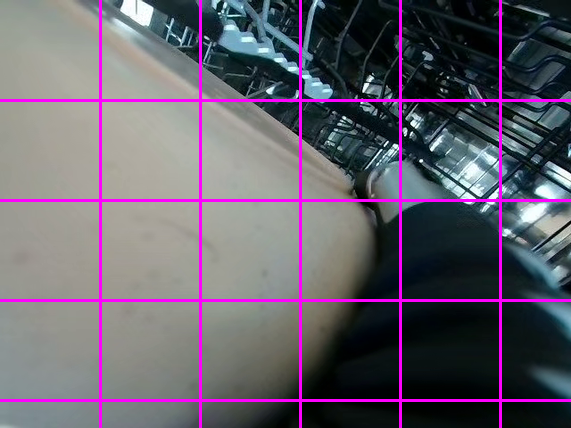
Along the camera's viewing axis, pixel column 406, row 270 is 55 mm out.
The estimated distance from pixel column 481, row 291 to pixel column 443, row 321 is 8 mm.
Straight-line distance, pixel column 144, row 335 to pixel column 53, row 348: 12 mm.
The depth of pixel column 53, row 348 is 41 mm.
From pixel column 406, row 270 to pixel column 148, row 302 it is 48 mm.
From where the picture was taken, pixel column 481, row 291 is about 45 mm away.
